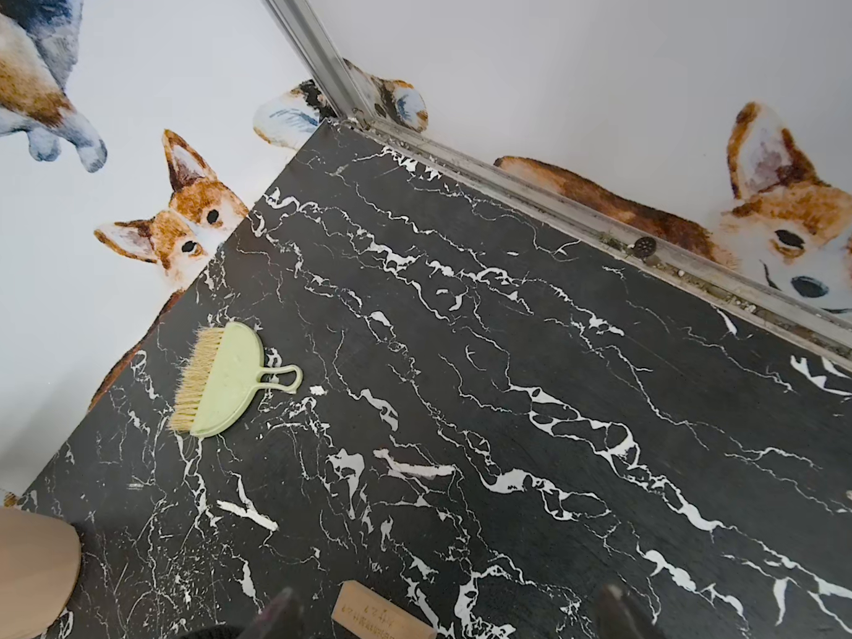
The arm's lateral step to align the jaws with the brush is 24.3 cm left.
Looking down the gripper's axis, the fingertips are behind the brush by 32.8 cm.
